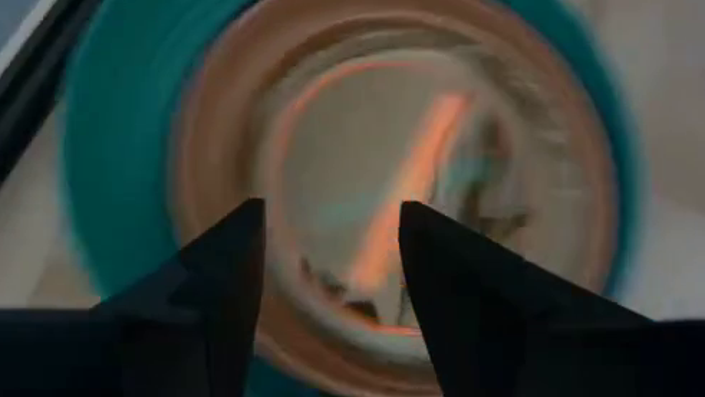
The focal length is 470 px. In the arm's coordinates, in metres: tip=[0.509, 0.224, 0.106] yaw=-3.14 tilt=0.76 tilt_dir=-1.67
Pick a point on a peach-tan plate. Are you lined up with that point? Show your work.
Peach-tan plate: pixel (213, 98)
Where the gripper would land, going straight down: (309, 271)
Gap right in the picture: about -0.038 m
Gap up in the picture: about 0.057 m
Picture right, in the arm's axes = (cos(yaw), sin(yaw)) = (cos(-3.14), sin(-3.14)) = (-1.000, -0.002)
Picture up, in the arm's axes = (-sin(yaw), cos(yaw)) = (0.002, -1.000)
Move = gap right * picture right + gap up * picture up = -0.038 * (-1.000, -0.002) + 0.057 * (0.002, -1.000) = (0.038, -0.057) m
Target = tip + move = (0.509, 0.224) + (0.038, -0.057) = (0.547, 0.167) m
Length of the move = sqrt(0.038^2 + (-0.057)^2) = 0.069 m
Lined up (within 0.02 m)? 0.069 >= 0.02, so no
